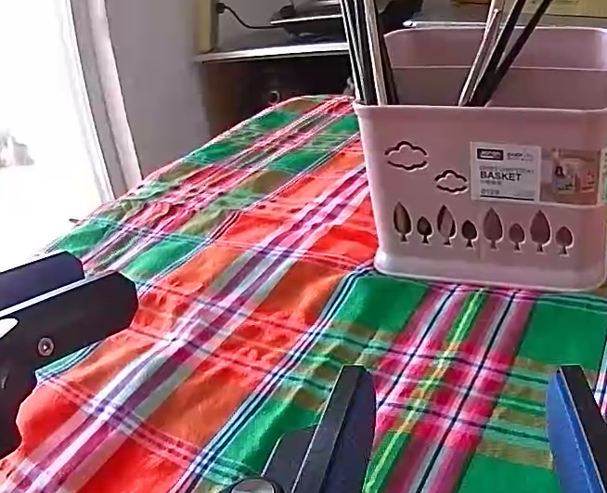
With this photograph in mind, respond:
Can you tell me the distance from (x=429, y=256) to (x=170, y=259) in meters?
0.195

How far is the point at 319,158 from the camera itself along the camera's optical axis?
559 millimetres

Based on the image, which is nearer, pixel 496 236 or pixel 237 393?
pixel 237 393

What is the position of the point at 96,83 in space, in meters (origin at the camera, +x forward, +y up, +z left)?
(1.415, 0.418, 0.572)

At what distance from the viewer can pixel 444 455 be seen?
22.5cm

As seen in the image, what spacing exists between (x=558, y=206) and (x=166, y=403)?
23.5 centimetres

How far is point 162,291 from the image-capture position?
0.383 meters

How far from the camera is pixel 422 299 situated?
32.5 centimetres

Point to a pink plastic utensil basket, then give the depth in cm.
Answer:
(494, 193), 30.1 cm

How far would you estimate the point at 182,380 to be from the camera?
0.304m

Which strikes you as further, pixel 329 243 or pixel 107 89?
pixel 107 89

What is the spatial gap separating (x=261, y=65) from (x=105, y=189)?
576 millimetres

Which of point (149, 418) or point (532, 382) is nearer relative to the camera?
point (532, 382)

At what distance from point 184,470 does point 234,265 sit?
171 mm

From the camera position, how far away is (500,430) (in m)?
0.228

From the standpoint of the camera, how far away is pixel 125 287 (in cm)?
17.2

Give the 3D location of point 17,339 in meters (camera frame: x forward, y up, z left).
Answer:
(0.135, -0.023, 0.077)

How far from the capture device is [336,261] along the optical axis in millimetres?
375
